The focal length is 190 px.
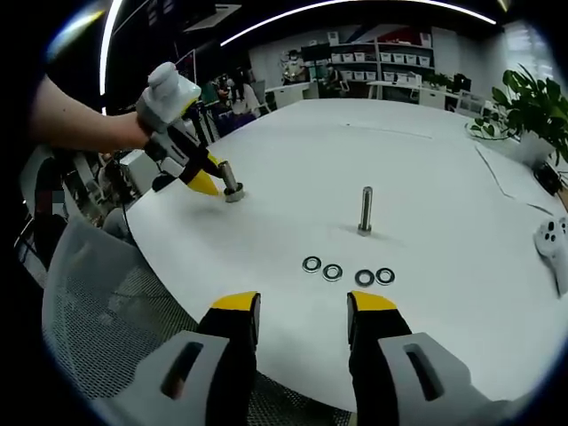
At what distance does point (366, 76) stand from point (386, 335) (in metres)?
5.770

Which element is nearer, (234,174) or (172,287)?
(172,287)

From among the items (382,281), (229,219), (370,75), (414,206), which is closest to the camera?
(382,281)

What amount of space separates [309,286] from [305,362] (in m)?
0.076

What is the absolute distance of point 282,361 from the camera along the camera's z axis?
11.9 cm

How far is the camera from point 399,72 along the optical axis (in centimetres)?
333.2

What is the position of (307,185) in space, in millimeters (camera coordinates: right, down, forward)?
(18, -43, 304)

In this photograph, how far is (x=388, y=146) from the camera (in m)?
0.370

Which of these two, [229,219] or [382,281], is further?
[229,219]

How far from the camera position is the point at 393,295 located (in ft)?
0.473

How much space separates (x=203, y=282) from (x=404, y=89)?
16.204ft

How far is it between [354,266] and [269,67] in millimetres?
5708

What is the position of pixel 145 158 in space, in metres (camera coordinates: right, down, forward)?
(-1.667, -0.589, 1.518)

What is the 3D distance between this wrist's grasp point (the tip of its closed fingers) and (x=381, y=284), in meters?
0.077

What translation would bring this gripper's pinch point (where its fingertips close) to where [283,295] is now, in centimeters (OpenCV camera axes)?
(-2.4, 2.6, 4.1)

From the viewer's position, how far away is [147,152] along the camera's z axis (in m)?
0.182

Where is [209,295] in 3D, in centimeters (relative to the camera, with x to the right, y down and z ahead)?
(-9.7, 9.4, 17.9)

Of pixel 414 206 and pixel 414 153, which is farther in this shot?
pixel 414 153

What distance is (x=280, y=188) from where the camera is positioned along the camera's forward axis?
31.0cm

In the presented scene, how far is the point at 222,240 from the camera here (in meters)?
0.241

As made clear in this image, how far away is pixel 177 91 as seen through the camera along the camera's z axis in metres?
0.158

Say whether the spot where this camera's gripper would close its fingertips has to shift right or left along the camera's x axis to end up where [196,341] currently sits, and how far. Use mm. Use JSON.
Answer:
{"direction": "left", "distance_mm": 52}

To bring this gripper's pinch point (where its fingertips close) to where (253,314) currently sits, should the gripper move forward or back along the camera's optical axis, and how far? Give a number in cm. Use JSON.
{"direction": "back", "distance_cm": 4.1}

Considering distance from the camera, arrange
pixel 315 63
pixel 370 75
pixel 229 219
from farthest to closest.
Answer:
pixel 370 75
pixel 315 63
pixel 229 219

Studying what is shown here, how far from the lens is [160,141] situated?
7.21 inches

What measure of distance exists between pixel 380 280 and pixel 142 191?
7.898 ft

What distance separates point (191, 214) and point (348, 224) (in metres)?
0.273
